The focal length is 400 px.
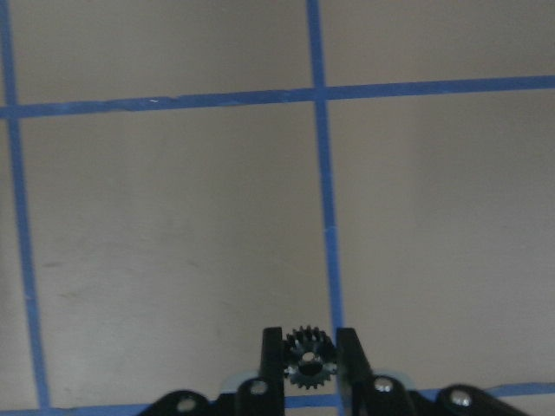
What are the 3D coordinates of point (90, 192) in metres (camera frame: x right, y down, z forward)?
(-0.146, -0.012, 0.313)

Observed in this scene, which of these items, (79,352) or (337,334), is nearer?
(337,334)

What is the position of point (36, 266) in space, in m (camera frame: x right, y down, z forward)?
(-0.190, 0.046, 0.315)

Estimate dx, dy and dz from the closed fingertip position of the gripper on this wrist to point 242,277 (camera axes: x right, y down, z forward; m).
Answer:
(-0.041, -0.003, 0.155)

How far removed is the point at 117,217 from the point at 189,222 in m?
0.056

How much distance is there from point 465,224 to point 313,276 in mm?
125

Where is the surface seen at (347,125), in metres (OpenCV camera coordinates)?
(0.052, -0.064, 0.310)

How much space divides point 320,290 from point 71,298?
0.196m

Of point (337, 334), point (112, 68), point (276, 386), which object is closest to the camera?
point (276, 386)

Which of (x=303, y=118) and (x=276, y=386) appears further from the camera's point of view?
(x=303, y=118)

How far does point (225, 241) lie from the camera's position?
0.314 metres

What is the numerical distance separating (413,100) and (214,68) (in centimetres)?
15.4

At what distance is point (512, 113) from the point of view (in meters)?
0.310

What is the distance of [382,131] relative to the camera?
0.310m

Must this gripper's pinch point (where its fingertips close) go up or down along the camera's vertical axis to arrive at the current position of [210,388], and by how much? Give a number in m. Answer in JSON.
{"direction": "down", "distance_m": 0.086}

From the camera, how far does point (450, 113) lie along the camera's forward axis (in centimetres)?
31.0

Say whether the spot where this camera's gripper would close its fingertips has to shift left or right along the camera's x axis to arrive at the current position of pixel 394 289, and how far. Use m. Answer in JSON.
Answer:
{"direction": "right", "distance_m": 0.078}

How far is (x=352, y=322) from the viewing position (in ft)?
1.040

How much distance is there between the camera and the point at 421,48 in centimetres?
30.7

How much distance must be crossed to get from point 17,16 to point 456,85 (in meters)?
0.340

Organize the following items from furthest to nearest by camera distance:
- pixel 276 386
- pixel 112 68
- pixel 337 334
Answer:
pixel 112 68
pixel 337 334
pixel 276 386

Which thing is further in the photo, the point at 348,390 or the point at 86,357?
the point at 86,357

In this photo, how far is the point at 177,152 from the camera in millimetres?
311

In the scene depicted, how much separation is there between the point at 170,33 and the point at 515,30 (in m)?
0.264

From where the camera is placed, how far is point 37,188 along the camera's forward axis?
12.31 inches

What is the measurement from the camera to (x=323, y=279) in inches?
12.43

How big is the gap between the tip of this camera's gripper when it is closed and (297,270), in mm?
155
